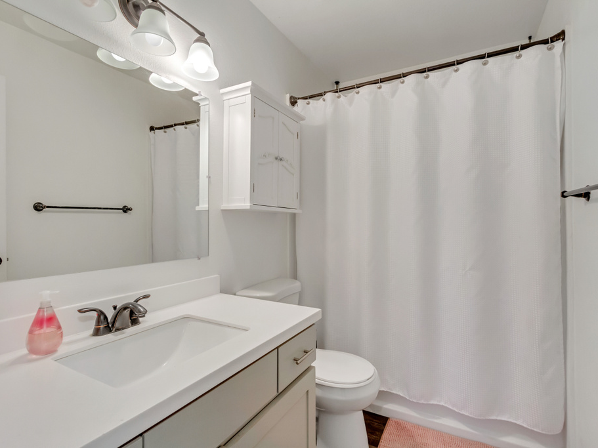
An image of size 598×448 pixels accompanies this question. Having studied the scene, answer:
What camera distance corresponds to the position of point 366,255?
1.80 meters

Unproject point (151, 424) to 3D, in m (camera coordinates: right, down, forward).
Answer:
(-0.27, 0.37, 0.55)

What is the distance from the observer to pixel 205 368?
683 mm

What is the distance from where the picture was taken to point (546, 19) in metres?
1.70

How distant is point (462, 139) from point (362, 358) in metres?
1.28

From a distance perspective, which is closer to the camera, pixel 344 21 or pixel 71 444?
pixel 71 444

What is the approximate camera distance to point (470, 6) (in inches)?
68.0

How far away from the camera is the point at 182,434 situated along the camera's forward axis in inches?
24.0

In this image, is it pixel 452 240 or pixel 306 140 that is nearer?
pixel 452 240

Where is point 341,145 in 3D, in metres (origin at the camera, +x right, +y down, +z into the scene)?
(0.27, -0.49, 1.90)

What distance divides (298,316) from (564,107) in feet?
5.05

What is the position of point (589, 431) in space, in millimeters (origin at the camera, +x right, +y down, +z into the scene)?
(1157, 830, 1207)

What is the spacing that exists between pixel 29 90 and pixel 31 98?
0.07ft

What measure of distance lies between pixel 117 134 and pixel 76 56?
246 millimetres

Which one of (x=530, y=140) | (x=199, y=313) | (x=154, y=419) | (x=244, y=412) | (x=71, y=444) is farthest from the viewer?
(x=530, y=140)

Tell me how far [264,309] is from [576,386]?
1432 mm

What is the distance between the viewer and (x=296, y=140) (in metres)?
1.82

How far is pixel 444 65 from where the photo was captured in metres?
1.63

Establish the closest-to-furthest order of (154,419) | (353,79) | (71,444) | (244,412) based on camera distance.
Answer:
1. (71,444)
2. (154,419)
3. (244,412)
4. (353,79)

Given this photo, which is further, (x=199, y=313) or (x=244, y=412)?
(x=199, y=313)

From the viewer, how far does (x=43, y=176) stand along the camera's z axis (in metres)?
0.85

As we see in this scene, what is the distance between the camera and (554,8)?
1555 mm

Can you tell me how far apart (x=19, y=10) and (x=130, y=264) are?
79 cm
